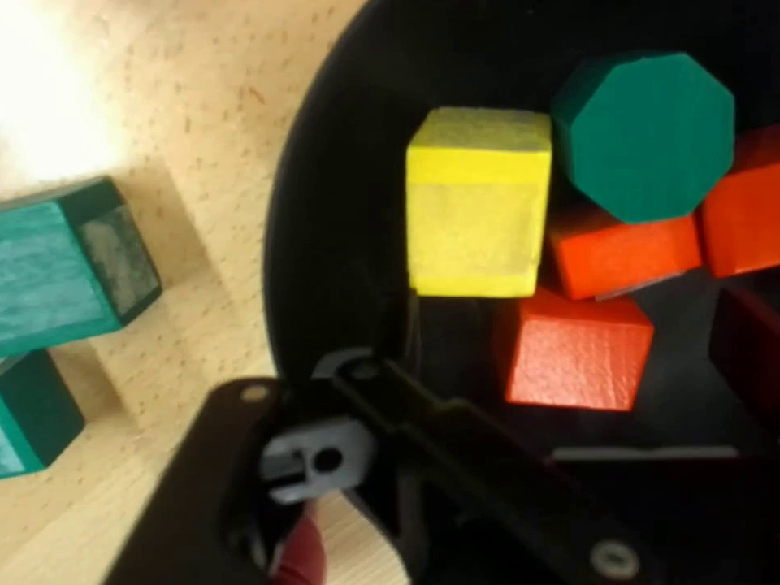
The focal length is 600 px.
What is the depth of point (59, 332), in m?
0.16
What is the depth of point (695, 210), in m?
0.16
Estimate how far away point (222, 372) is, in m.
0.20
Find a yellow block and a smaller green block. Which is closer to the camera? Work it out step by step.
Yellow block: at (481, 149), depth ≈ 13.5 cm
Smaller green block: at (19, 421), depth ≈ 17.5 cm
Compare the depths: 13.5 < 17.5
Closer to the camera: yellow block
